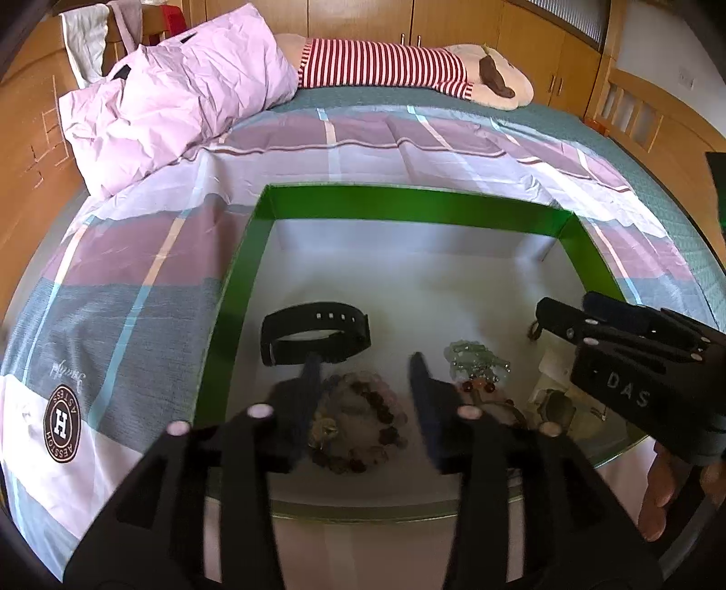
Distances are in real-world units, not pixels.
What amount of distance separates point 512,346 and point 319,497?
0.18m

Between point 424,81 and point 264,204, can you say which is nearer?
point 264,204

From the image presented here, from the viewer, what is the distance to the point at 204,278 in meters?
0.23

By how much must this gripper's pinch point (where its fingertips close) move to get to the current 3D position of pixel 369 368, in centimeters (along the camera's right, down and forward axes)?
(0.5, 2.1, 5.9)

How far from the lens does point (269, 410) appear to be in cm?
7.7

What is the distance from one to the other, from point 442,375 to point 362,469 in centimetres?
8.6

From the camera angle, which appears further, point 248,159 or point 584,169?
point 584,169

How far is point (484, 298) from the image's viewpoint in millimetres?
228

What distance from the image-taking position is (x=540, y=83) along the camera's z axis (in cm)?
83.8

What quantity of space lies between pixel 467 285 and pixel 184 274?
0.27 m

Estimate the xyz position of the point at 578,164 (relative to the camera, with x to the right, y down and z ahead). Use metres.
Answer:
(0.514, -0.296, 0.466)

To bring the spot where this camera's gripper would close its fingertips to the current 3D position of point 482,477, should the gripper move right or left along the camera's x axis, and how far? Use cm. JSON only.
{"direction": "right", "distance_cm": 2.9}

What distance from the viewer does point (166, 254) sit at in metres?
0.25

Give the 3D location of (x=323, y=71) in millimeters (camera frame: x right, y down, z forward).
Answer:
(-114, -628, 625)

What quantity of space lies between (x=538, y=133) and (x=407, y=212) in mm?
549

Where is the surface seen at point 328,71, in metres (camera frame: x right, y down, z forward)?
(-0.099, -0.632, 0.628)

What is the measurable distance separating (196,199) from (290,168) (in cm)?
13.6

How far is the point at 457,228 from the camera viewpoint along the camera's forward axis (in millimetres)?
225

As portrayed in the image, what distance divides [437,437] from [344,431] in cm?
10.5

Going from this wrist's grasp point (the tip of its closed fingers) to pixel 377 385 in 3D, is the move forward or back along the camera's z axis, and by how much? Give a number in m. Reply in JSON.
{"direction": "forward", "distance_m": 0.040}

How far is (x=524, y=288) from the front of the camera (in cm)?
23.6

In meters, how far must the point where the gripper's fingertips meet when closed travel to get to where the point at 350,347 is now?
0.05

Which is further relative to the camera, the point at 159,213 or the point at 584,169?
the point at 584,169

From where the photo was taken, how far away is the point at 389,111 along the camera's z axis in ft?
1.65

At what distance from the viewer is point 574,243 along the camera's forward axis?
0.664 feet

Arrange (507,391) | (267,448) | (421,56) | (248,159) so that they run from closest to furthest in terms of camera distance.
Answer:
(267,448) → (507,391) → (248,159) → (421,56)

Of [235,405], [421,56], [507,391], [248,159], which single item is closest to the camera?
[235,405]
